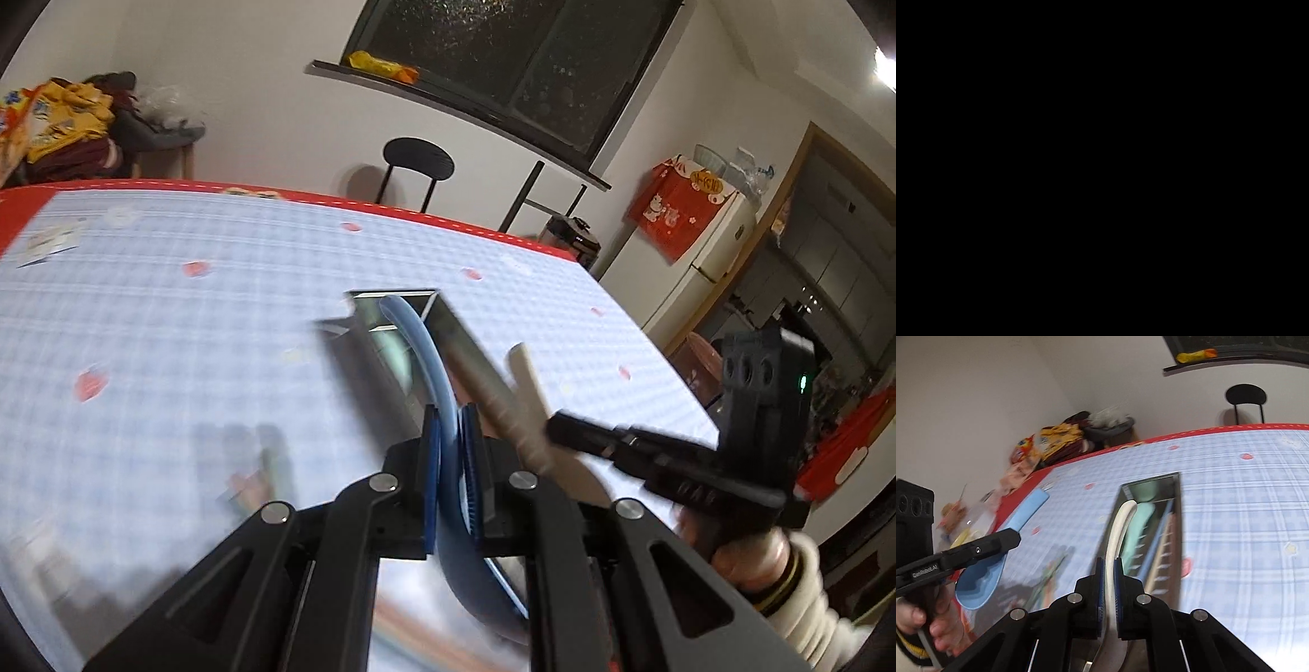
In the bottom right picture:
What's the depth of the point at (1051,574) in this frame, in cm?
Somewhere near 26.9 centimeters.
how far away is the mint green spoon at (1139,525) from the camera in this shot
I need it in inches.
About 10.3 inches from the camera.
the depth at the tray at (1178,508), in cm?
Around 19.8 centimeters.
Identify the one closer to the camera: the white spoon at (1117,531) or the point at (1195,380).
Looks like the white spoon at (1117,531).
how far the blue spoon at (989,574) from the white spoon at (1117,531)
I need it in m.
It comes to 0.124 meters.
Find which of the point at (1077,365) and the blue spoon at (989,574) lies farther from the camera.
The point at (1077,365) is the more distant one.
